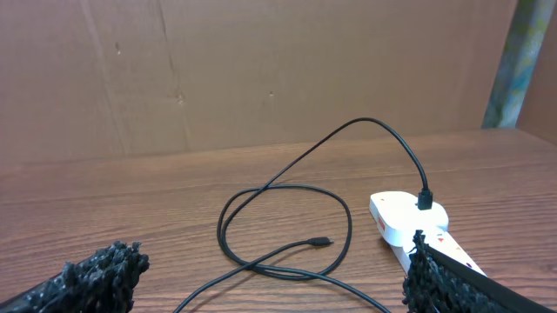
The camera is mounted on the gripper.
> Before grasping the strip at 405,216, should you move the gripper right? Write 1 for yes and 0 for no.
1
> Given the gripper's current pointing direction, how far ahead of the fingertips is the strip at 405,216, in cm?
17.7
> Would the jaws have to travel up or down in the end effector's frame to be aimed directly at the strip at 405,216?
down
